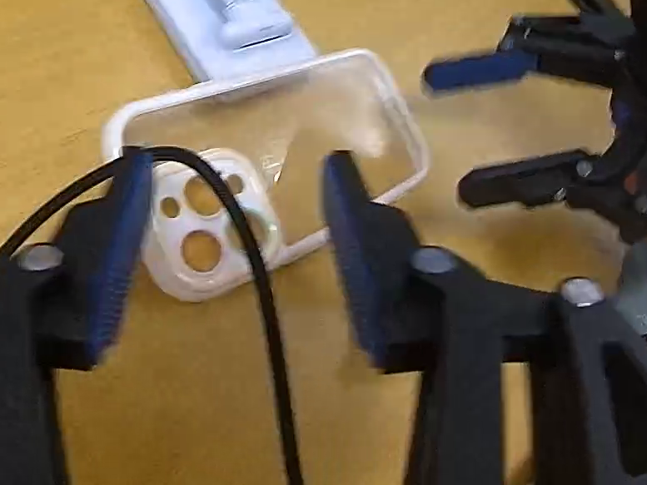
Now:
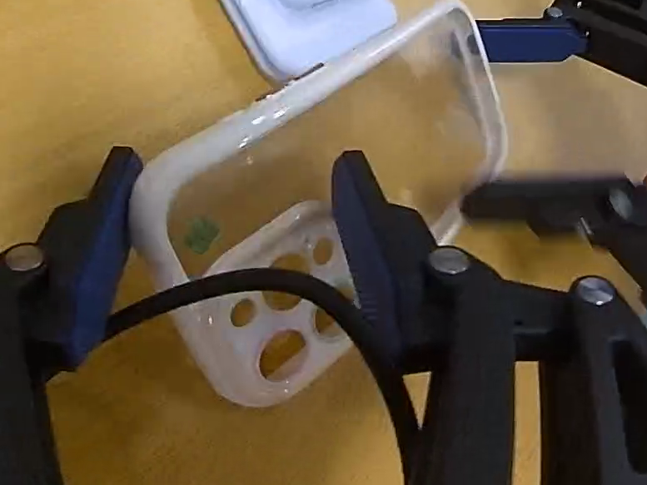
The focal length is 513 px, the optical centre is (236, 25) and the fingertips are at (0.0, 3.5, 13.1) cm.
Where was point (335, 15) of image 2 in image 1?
[264, 52]
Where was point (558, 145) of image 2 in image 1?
[529, 139]
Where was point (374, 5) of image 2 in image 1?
[297, 45]
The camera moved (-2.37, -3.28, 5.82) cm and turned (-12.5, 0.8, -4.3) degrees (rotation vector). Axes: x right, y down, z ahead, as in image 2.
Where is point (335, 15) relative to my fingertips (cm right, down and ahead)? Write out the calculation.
In image 1: (264, 52)
Lens distortion: small
With the camera's turn undone = (264, 52) rotated by (12.5, -0.8, 4.3) degrees = (259, -59)
Shift in x = 259 - 335 = -76 px
Pixels from centre = 259 - 236 = 23 px
Depth = (focal length * move right - pixels from centre * move ahead) / shift = (513 * (-2.37) - 23 * 5.82) / (-76) = (-1215.81 - 133.86) / (-76) = -1349.67 / (-76) = 17.8 cm
Right of the camera = (x - centre x) * depth / focal length = (335 - 236) * 17.8 / 513 = 3.4 cm
Down from the camera = (y - centre y) * depth / focal length = (15 - 25) * 17.8 / 513 = -0.3 cm
From the fingertips = (right, down, depth) - fingertips = (3.4, -0.3, 17.8) - (0.0, 3.5, 13.1) = (3.4, -3.8, 4.7) cm
Is that point where the fingertips would close? no
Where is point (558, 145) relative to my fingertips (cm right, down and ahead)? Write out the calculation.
In image 1: (529, 139)
Lens distortion: too large to triangulate
Estimated depth ≈ 22.5 cm
Right of the camera ≈ 16.9 cm
Down from the camera ≈ 6.3 cm
From the fingertips = (right, down, depth) - fingertips = (16.9, 6.3, 22.5) - (0.0, 3.5, 13.1) = (16.9, 2.8, 9.4) cm
Is that point where the fingertips would close? no
